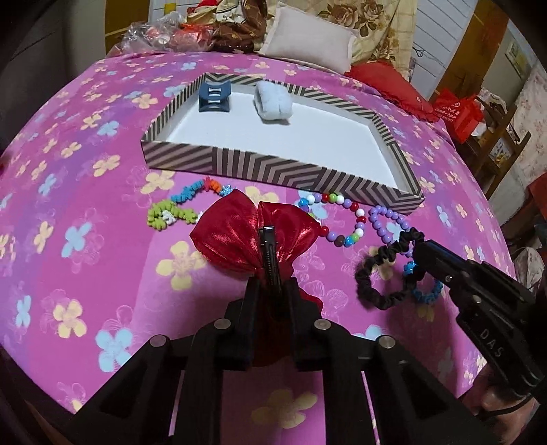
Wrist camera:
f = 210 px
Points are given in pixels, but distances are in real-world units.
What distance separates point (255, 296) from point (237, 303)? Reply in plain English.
About 0.010 metres apart.
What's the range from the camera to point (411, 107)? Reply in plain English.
Somewhere near 0.559 metres.
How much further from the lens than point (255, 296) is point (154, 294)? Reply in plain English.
Something like 0.035 metres.
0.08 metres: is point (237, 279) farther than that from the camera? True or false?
true
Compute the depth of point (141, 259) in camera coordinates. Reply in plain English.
0.146 metres from the camera.
